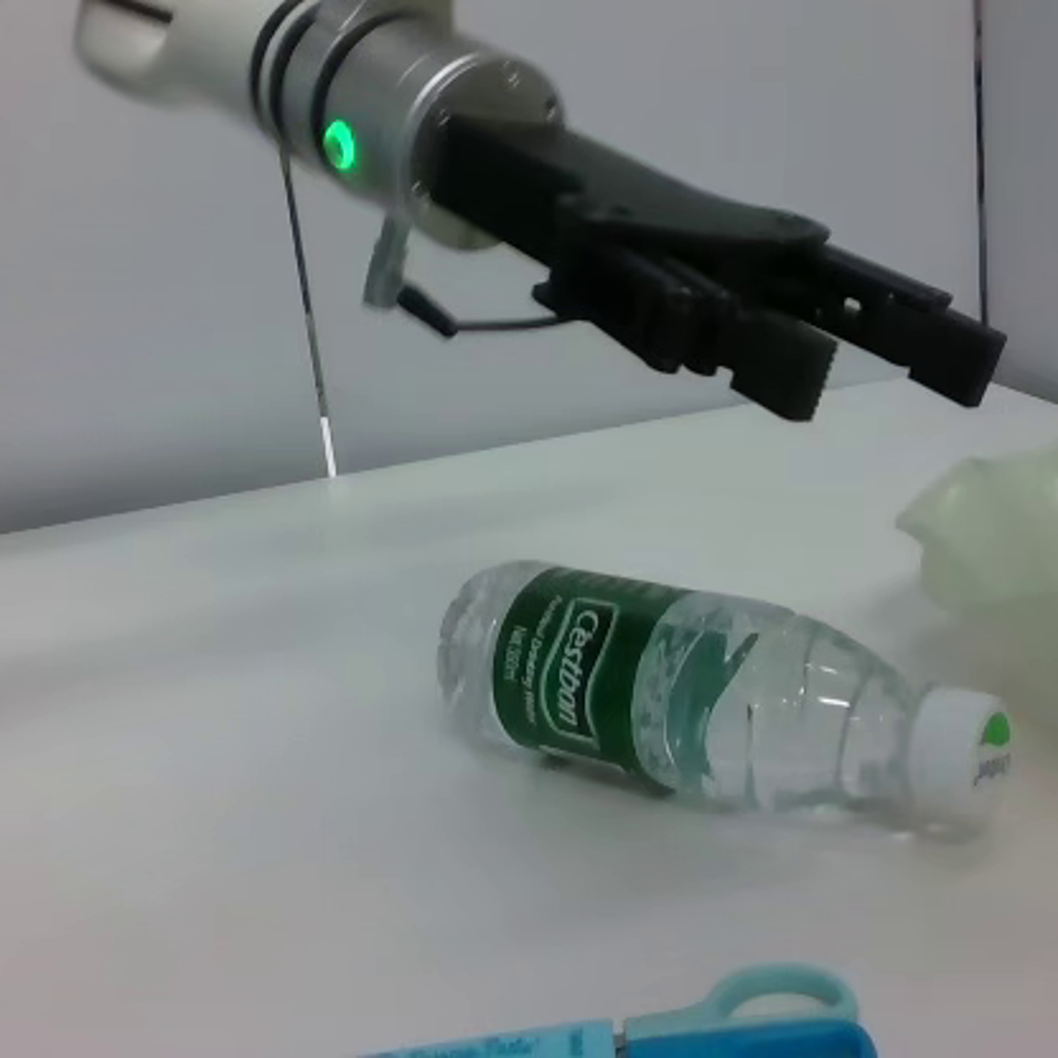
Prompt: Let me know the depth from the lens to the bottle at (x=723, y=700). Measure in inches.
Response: 17.0 in.

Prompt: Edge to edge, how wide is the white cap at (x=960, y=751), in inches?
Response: Something like 1.1 in.

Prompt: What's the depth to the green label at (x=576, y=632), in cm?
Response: The camera is 46.3 cm from the green label at (x=576, y=632).

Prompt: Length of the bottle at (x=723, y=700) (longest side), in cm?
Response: That's around 18.1 cm.

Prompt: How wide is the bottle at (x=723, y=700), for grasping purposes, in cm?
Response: Best guess: 5.8 cm.

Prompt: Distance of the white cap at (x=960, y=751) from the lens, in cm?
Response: It's about 40.3 cm away.

